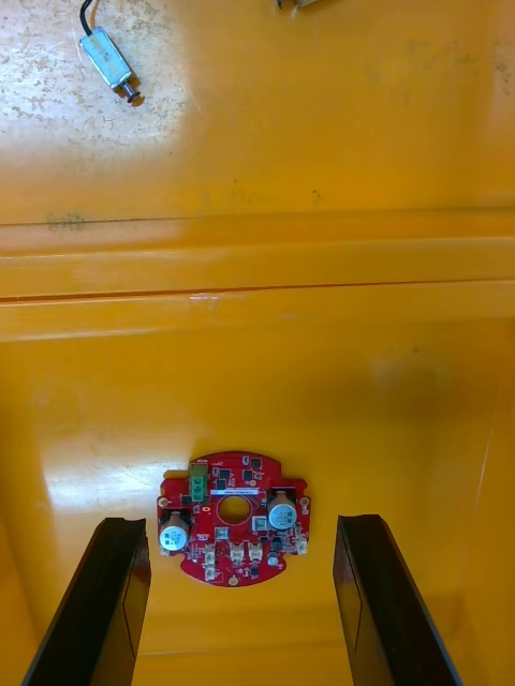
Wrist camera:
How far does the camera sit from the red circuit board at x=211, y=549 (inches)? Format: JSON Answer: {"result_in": 9.9}
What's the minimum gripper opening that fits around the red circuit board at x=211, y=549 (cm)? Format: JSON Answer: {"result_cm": 9.1}
